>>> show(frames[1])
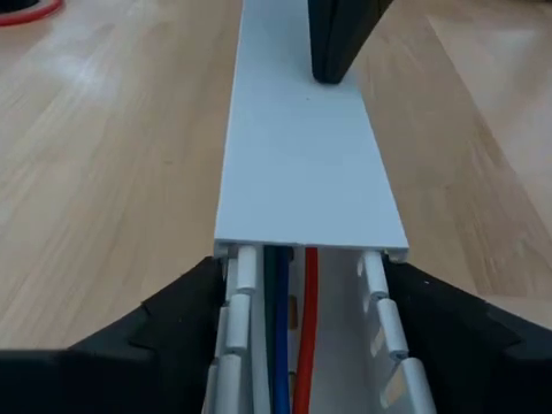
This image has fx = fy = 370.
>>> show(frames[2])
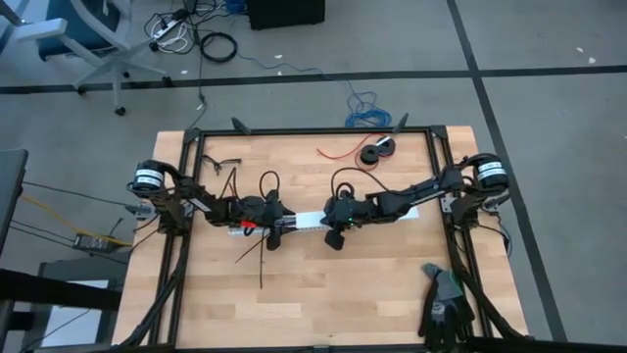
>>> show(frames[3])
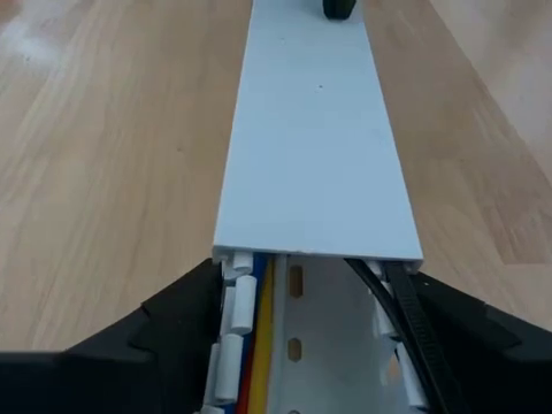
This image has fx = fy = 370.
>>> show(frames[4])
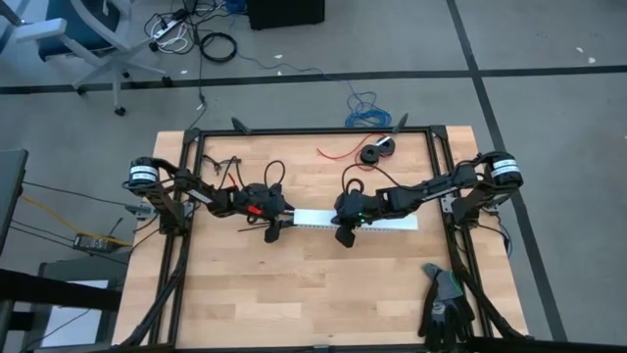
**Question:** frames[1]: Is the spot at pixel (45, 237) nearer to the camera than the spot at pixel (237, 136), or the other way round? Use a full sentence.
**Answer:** From the camera's viewpoint, the closer of the spot at pixel (237, 136) and the spot at pixel (45, 237) is the spot at pixel (237, 136).

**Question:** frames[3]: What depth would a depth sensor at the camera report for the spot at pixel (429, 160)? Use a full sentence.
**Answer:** From the lens, the spot at pixel (429, 160) is about 0.186 meters away.

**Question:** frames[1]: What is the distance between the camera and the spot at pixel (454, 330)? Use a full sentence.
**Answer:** From the lens, the spot at pixel (454, 330) is about 0.071 meters away.

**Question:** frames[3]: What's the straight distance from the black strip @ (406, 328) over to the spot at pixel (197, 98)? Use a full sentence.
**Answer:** Going straight from the black strip @ (406, 328) to the spot at pixel (197, 98) covers 0.165 meters.

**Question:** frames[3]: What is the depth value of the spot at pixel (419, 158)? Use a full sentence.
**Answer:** The spot at pixel (419, 158) is at a depth of 0.186 meters.

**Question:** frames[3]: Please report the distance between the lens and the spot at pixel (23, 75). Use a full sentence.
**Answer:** From the look of it, the spot at pixel (23, 75) is 0.205 meters from the camera.

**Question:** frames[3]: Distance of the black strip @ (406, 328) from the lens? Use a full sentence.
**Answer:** The black strip @ (406, 328) has a depth from the camera of 0.081 meters.

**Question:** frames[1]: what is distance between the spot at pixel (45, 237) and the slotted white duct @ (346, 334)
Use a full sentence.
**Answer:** As the crow flies, the spot at pixel (45, 237) to the slotted white duct @ (346, 334) is 0.124 meters.

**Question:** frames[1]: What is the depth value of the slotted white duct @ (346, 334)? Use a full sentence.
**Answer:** The camera sees the slotted white duct @ (346, 334) at a depth of 0.130 meters.

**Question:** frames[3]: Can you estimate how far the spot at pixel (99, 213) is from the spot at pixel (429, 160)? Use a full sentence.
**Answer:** In the real scene, the spot at pixel (429, 160) and the spot at pixel (99, 213) are separated by 0.155 meters, point to point.

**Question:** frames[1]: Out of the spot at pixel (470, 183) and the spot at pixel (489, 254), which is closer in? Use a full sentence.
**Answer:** Out of the spot at pixel (470, 183) and the spot at pixel (489, 254), closest to the camera is the spot at pixel (489, 254).

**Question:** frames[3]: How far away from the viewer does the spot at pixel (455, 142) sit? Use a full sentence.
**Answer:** The estimated depth of the spot at pixel (455, 142) from the camera is 0.196 meters.

